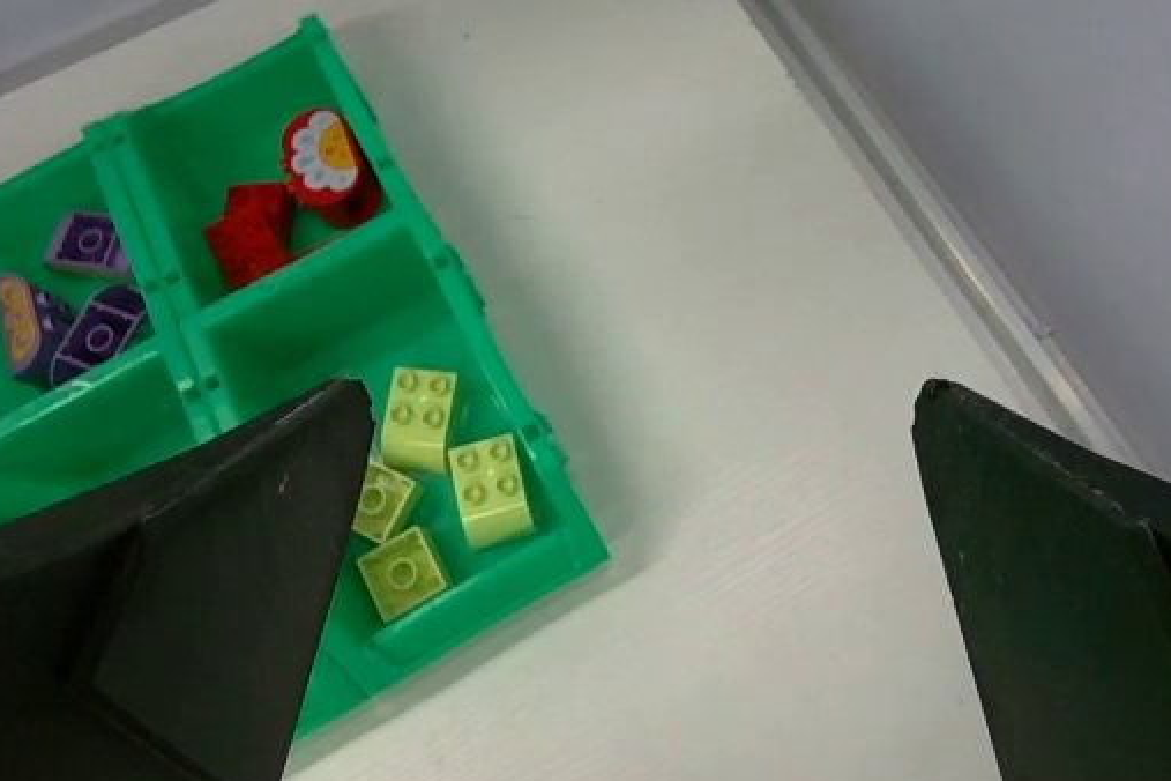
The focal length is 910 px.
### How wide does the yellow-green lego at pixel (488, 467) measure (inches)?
1.3 inches

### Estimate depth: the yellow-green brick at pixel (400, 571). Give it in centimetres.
41.4 centimetres

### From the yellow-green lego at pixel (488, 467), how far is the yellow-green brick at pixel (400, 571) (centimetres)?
6.1 centimetres

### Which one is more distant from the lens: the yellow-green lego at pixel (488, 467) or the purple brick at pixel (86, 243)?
the purple brick

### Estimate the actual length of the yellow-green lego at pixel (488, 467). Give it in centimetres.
4.7 centimetres

